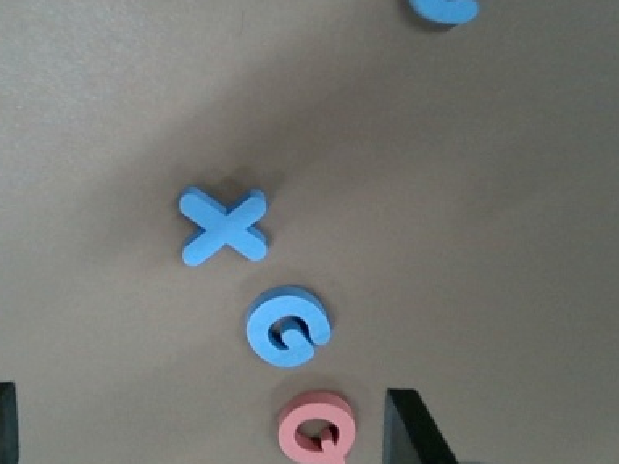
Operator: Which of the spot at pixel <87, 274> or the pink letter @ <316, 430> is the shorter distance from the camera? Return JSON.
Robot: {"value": "spot at pixel <87, 274>"}
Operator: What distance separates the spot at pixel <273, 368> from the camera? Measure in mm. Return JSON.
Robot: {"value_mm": 263}
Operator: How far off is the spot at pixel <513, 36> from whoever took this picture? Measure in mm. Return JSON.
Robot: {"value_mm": 220}
